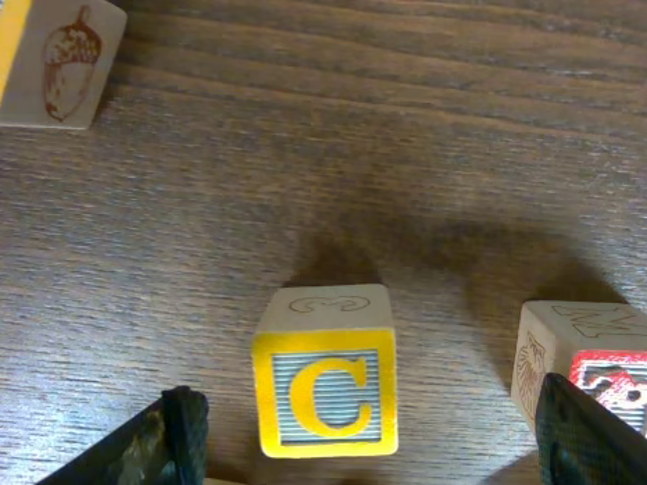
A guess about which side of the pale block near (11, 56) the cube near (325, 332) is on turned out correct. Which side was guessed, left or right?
Right.
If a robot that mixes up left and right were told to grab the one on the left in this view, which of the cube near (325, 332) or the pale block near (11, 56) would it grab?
The cube.
